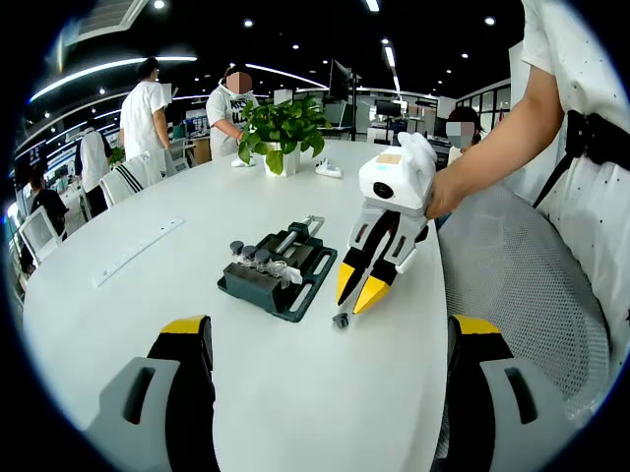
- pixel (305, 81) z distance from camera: 4723 millimeters.
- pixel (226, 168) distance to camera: 879 millimeters.
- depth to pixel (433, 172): 198 millimeters.
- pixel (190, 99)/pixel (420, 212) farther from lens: Pixel (190, 99).
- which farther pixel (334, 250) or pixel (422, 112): Pixel (422, 112).
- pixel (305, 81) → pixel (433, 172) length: 6166 millimeters.
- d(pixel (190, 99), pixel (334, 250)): 6765 millimeters.
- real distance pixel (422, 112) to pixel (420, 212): 5614 millimeters.
